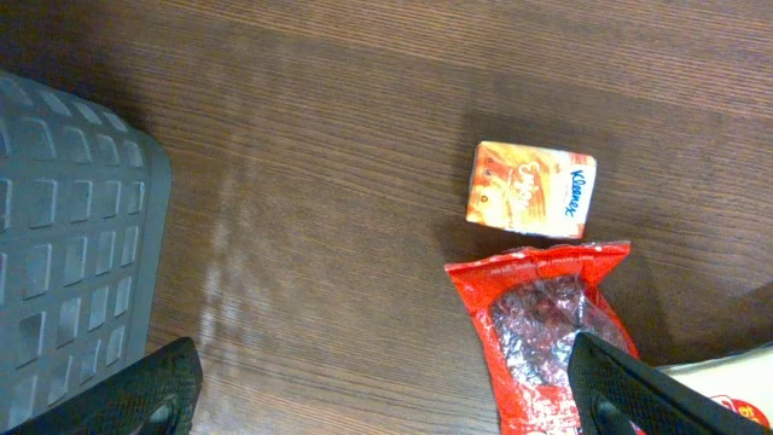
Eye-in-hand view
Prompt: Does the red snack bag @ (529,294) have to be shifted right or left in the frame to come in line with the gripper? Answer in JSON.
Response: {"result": "left"}

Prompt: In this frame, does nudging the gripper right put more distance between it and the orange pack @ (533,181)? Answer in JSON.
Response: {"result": false}

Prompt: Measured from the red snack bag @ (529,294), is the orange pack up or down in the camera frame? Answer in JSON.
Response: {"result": "up"}

